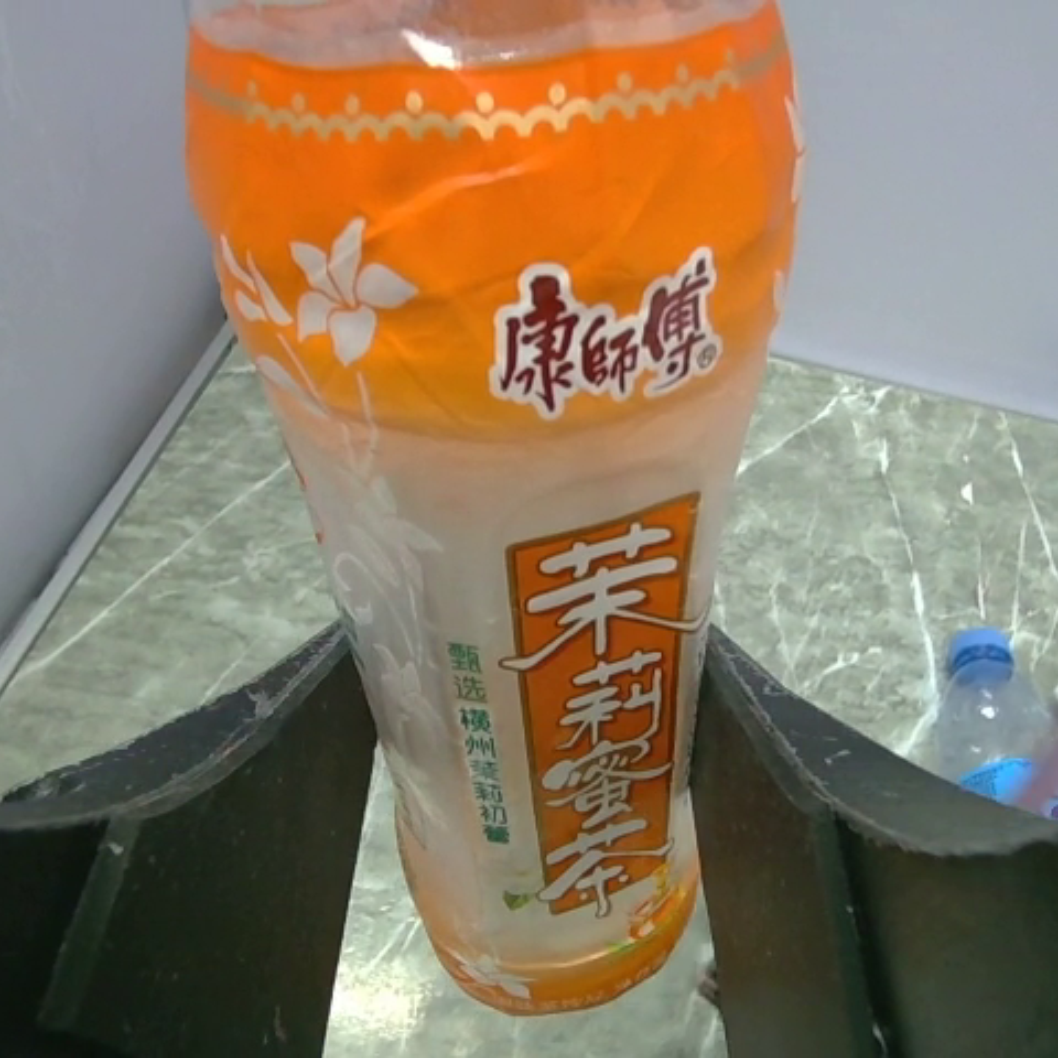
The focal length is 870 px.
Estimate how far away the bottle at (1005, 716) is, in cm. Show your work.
Actual size ≈ 6.4 cm
Opposite edges: (942, 704), (1055, 726)
Size in the image = √((1055 − 942)² + (726 − 704)²) = 115 px
Distance = focal length × actual size ÷ size in the image = 870 × 6.4 ÷ 115 = 48.4 cm
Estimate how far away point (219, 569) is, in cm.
47.4
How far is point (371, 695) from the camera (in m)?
0.119
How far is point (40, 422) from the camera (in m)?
0.459
